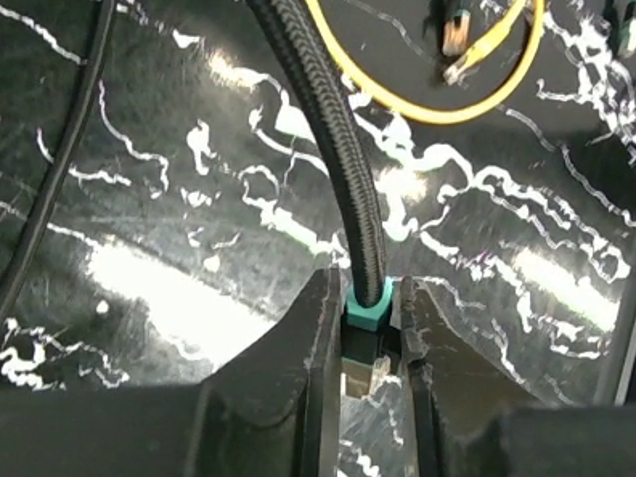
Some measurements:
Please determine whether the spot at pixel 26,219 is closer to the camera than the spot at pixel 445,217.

Yes

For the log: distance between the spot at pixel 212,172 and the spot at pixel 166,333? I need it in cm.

7.4 cm

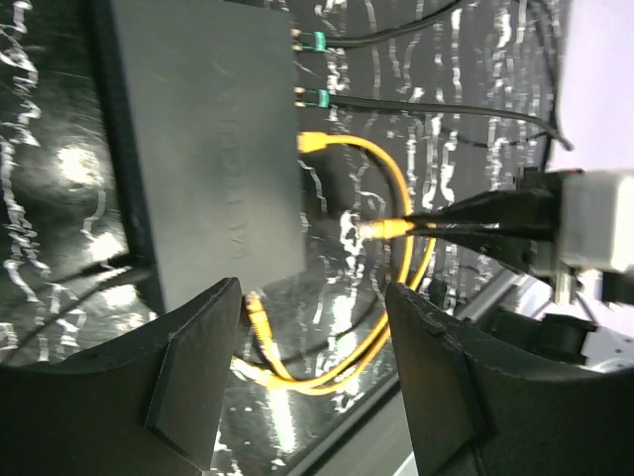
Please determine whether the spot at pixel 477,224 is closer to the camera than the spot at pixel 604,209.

No

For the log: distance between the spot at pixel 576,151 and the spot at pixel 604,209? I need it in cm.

68.7 cm

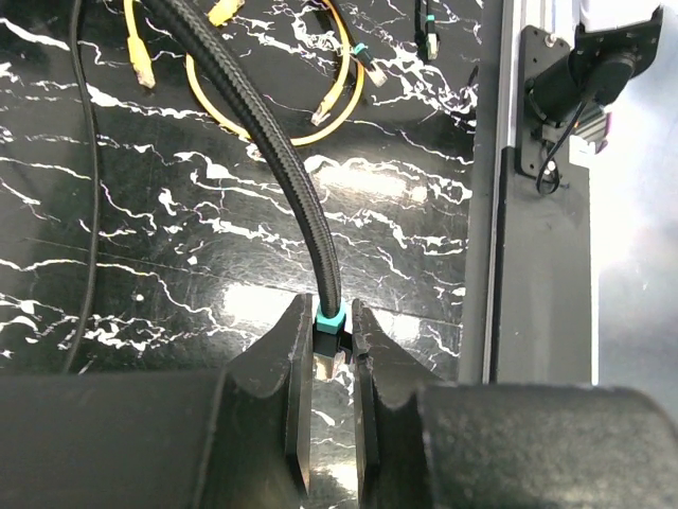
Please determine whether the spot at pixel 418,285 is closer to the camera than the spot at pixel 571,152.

Yes

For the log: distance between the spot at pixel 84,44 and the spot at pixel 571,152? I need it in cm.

51.7 cm

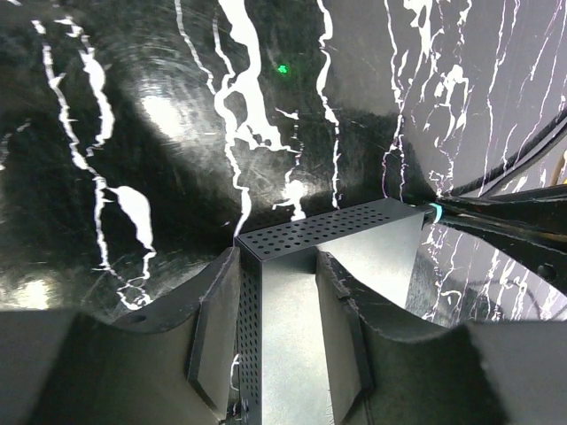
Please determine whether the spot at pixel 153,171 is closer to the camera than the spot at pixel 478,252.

Yes

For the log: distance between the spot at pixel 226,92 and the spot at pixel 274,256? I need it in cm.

6.5 cm

